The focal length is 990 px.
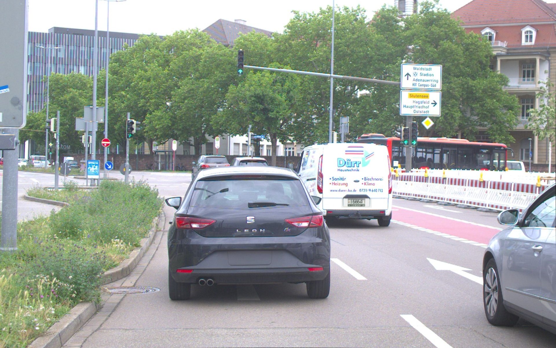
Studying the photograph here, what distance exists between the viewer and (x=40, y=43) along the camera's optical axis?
11034 millimetres

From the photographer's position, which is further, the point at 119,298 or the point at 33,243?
the point at 33,243

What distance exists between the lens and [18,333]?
776cm

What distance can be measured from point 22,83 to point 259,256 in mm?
3520

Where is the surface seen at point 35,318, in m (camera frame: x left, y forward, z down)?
(1.91, 7.86, 1.16)

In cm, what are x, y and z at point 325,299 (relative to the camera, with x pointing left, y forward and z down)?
(-51, 1011, 131)

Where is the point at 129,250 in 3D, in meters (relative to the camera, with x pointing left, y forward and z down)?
(2.18, 14.70, 1.18)

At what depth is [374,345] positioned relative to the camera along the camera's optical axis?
316 inches

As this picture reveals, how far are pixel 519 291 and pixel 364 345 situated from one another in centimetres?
149

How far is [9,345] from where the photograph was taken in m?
7.13

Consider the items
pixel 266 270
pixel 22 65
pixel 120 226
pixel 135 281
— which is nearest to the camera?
pixel 266 270

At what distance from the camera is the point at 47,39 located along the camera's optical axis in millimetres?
11079

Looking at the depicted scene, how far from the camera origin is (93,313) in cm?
926

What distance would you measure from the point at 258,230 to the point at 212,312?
3.36 ft

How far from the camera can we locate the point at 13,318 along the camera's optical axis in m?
7.91

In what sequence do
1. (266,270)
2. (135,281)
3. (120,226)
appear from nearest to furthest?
(266,270) < (135,281) < (120,226)

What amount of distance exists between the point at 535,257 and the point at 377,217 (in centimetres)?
1483

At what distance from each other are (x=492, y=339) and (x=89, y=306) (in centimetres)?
378

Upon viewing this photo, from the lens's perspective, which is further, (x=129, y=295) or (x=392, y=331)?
(x=129, y=295)

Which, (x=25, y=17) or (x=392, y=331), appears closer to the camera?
(x=392, y=331)

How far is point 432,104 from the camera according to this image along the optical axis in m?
45.9

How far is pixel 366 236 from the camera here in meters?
20.6

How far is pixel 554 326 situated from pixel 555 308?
152 mm
